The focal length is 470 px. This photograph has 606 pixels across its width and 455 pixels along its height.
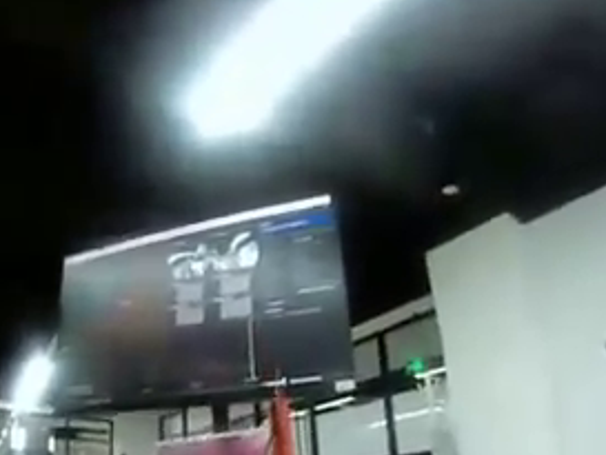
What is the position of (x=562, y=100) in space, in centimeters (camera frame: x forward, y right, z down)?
(218.6, 136.5, -74.6)

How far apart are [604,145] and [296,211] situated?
2.46 meters

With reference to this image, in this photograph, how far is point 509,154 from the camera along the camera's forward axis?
2.54 meters

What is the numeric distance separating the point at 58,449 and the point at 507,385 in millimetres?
4804

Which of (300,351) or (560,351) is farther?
(560,351)

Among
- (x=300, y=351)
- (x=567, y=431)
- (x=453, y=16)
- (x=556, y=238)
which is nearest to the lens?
(x=300, y=351)

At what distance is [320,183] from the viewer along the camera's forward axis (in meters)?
2.69

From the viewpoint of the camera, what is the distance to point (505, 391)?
2495 millimetres

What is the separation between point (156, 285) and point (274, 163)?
1.73 metres

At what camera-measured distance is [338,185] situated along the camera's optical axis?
2.71m

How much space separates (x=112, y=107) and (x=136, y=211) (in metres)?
0.79

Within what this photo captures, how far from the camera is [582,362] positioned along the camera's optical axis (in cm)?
240.9

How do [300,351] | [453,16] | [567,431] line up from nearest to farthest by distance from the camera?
[300,351] → [453,16] → [567,431]

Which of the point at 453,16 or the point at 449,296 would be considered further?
the point at 449,296

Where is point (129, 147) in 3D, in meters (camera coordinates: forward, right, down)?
(2.271, -0.865, -0.437)

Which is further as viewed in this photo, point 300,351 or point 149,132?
point 149,132

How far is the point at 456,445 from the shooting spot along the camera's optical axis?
2597 millimetres

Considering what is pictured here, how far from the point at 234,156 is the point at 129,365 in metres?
1.75

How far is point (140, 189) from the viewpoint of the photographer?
2521 mm

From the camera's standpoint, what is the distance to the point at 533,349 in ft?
8.11

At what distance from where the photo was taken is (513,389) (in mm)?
2465

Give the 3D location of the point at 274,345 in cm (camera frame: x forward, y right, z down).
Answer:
(75.2, -4.7, 19.3)

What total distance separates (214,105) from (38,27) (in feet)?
2.76
